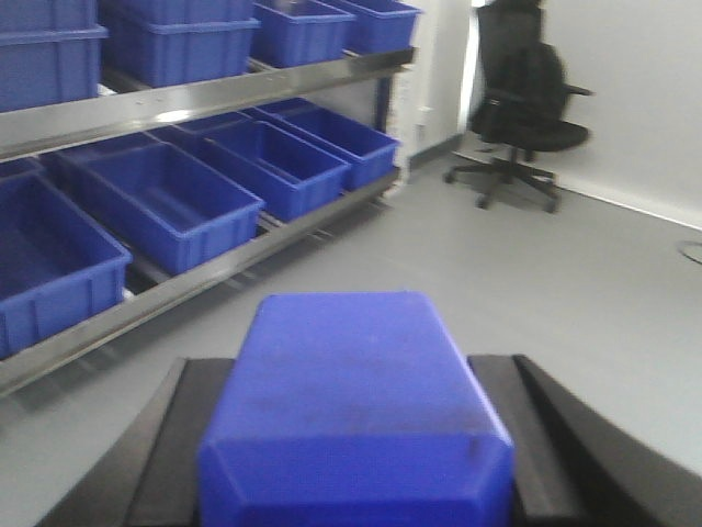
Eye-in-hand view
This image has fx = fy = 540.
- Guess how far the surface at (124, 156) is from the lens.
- Close to 1745 millimetres.
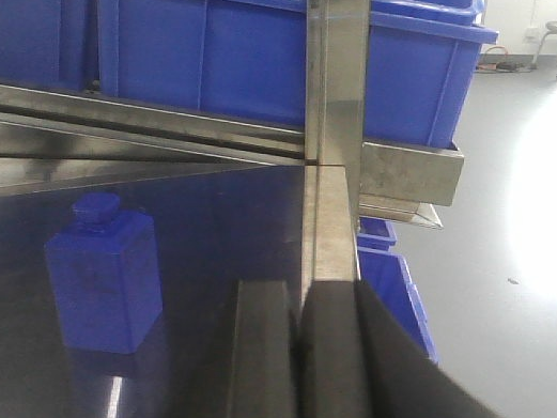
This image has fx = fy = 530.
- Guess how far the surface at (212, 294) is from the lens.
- Close to 367 millimetres.
